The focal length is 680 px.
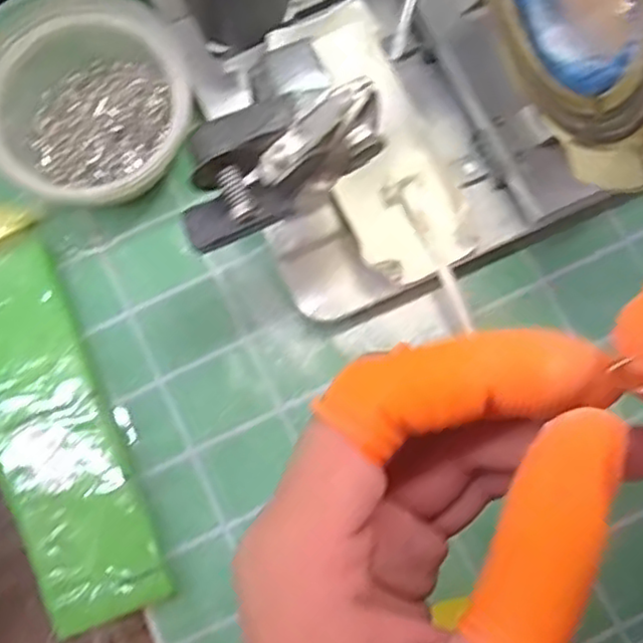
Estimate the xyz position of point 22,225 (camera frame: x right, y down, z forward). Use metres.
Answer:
(-0.152, -0.049, 0.339)

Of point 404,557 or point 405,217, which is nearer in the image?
point 404,557

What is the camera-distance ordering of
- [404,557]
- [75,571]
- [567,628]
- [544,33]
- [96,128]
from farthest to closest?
[96,128] > [75,571] > [544,33] > [404,557] > [567,628]

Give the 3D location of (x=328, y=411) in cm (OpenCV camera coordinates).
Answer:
(0.1, 2.0, 14.9)

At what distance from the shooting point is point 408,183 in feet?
1.041

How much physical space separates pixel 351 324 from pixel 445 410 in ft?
0.628

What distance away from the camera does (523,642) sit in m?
0.133

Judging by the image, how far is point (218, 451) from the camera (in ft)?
1.064

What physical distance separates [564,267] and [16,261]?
26.9 centimetres

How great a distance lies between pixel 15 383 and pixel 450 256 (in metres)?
0.213

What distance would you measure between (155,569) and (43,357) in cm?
11.3

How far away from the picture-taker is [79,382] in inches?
12.57

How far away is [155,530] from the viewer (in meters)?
0.307

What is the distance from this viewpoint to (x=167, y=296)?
34.0cm

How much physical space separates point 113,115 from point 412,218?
0.497 feet

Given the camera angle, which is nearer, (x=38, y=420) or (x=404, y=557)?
(x=404, y=557)

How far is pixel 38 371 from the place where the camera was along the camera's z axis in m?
0.318

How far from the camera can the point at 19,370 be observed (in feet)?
1.042

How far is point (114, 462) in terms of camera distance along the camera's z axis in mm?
310

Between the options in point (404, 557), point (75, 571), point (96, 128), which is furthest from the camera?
point (96, 128)

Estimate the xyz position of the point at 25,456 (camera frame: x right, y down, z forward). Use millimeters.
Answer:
(-137, 63, 307)

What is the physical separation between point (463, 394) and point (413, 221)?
0.609ft

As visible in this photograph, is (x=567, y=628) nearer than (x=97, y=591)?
Yes
